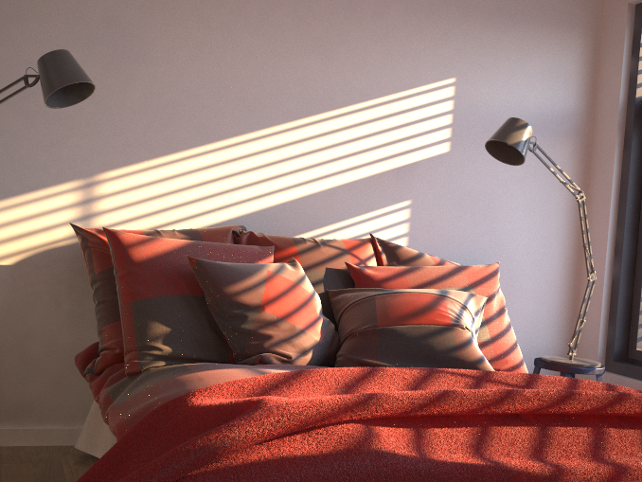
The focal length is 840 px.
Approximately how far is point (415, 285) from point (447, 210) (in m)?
0.83

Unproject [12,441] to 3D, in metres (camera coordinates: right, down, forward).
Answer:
(-1.33, 0.87, 3.58)

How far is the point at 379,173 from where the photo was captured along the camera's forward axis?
4.17 meters

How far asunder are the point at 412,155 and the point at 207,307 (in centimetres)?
156

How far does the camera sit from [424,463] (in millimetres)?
1849

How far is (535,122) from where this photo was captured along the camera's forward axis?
4487 millimetres

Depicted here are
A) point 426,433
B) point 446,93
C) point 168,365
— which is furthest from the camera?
point 446,93

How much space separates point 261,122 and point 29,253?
1.20 m

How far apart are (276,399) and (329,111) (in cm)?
228

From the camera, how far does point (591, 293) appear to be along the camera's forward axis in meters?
4.18

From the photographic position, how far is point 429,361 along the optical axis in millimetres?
3057

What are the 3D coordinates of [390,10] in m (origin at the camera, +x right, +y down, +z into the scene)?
(0.34, -1.14, 4.16)

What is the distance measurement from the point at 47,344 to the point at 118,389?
85cm

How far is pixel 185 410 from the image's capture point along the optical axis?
2.17m

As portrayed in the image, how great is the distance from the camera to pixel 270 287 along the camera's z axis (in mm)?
3190

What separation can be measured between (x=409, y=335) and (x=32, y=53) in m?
1.99

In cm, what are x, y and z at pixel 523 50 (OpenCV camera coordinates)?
(106, -100, 445)

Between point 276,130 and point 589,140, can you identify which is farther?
point 589,140

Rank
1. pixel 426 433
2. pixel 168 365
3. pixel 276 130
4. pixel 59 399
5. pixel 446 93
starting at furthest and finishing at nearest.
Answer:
pixel 446 93 → pixel 276 130 → pixel 59 399 → pixel 168 365 → pixel 426 433

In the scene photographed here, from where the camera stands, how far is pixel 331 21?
406 centimetres

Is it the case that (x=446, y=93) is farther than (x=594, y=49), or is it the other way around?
(x=594, y=49)

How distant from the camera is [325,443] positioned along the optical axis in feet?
6.22

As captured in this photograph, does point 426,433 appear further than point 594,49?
No
